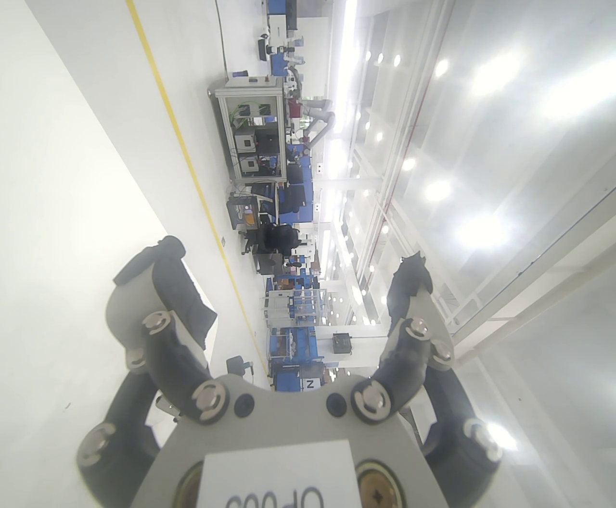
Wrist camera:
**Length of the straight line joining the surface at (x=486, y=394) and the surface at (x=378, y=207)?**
5.45 m

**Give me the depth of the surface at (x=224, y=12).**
3.16 m

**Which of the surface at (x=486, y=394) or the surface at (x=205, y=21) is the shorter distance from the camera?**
The surface at (x=205, y=21)

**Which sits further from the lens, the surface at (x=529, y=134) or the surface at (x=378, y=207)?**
The surface at (x=378, y=207)

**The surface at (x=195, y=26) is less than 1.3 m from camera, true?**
No

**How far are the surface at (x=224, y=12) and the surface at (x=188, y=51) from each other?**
1.82 m

